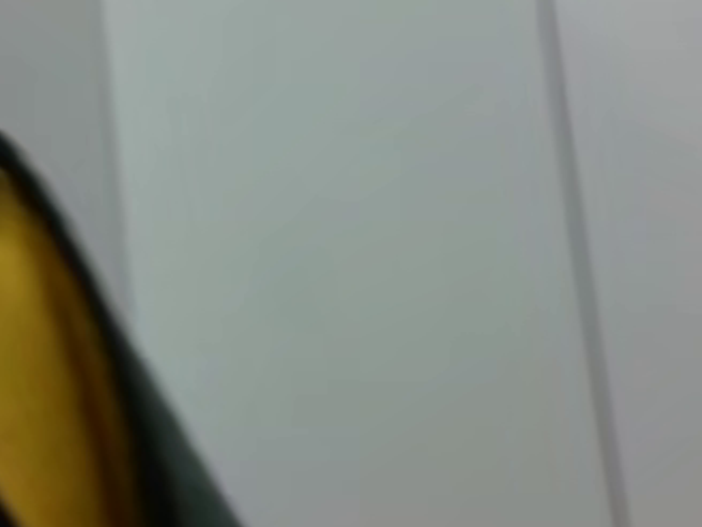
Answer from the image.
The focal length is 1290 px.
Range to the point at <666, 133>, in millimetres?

610 mm

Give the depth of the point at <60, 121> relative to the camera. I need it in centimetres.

88.8 cm

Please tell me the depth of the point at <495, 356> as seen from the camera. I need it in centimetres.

66.9 cm

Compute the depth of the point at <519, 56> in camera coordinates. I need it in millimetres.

674 mm

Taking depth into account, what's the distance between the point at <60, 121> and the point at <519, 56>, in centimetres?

35.6 cm

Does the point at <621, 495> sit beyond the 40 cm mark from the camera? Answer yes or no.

yes

